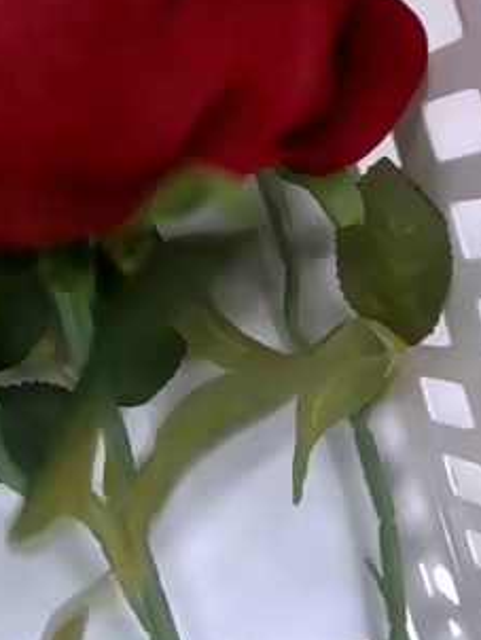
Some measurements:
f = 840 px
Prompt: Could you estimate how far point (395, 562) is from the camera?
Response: 256 millimetres

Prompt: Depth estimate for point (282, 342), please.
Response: 244 millimetres

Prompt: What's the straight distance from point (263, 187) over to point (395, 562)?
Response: 122 millimetres

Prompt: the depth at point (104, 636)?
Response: 236 millimetres

